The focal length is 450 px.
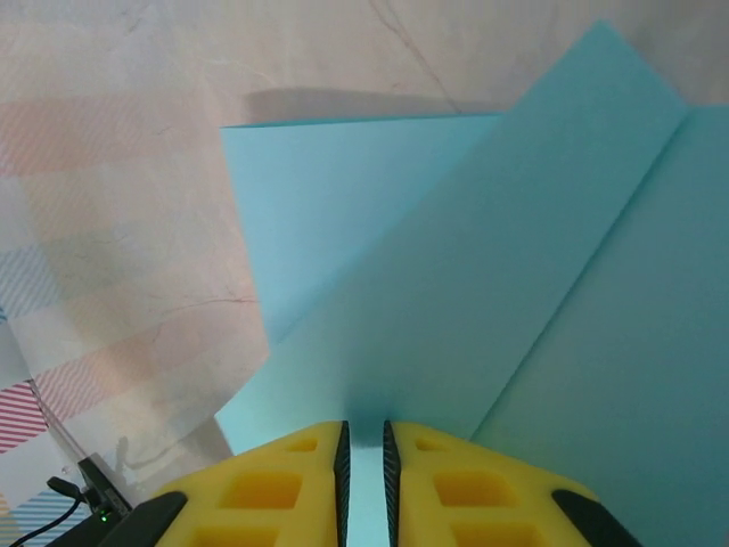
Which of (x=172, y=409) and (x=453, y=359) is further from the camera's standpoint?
(x=172, y=409)

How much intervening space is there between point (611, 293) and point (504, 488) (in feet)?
0.107

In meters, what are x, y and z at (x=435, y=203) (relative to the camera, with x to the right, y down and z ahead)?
(0.013, -0.012, 0.075)

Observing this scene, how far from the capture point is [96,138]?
6.54 inches

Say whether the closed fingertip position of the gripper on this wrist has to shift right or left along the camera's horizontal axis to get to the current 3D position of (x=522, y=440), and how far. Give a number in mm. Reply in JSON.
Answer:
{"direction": "right", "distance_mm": 29}

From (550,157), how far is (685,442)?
0.045 m

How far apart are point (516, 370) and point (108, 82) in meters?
0.150

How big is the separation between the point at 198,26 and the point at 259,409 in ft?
0.328

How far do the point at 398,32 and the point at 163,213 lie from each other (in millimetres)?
108

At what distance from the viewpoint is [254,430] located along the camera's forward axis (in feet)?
0.433

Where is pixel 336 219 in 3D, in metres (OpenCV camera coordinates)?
(-0.005, -0.011, 0.092)

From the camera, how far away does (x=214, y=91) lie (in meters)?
0.108

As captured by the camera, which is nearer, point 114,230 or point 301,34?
point 301,34

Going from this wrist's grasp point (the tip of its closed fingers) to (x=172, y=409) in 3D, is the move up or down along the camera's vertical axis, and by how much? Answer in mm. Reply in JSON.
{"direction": "down", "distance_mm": 30}

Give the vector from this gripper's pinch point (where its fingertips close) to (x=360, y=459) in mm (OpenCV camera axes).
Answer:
(-1, 8, 11)

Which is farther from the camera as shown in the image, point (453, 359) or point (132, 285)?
point (132, 285)

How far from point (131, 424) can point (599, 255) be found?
30.5 centimetres

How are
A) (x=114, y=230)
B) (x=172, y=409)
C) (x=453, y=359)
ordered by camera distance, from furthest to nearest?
(x=172, y=409)
(x=114, y=230)
(x=453, y=359)

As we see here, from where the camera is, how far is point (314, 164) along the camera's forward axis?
0.092 meters

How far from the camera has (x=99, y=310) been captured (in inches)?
9.57

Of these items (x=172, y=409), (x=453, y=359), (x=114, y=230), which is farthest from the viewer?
(x=172, y=409)

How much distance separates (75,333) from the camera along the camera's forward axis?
0.303 m

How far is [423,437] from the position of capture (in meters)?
0.081

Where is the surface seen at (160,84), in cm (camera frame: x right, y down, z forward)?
(-5.5, -5.3, 12.4)

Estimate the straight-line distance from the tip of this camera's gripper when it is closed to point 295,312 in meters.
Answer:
0.036

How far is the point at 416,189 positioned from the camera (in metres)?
0.078

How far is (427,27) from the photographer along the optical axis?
68 mm
